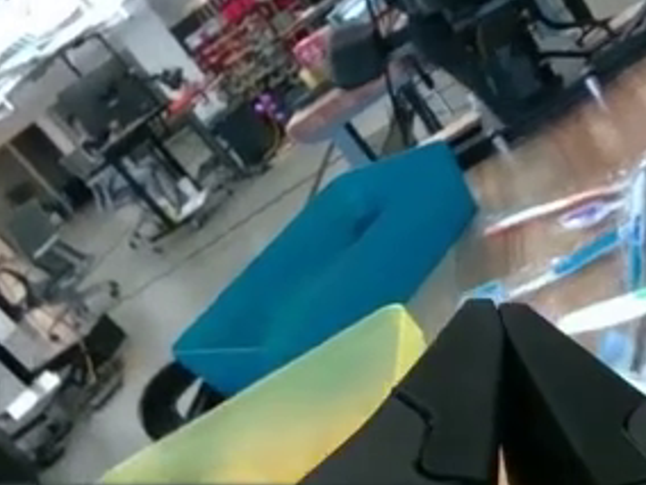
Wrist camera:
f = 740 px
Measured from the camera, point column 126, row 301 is 564.1 cm away.
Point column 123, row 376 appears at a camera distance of 445.7 cm.
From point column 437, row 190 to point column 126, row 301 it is 522.7 cm.
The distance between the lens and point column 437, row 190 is 65.5 cm.
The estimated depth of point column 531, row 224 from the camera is 58.4 cm.
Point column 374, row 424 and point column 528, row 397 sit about 2.0 cm from each other.
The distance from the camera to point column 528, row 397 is 8.0 cm.
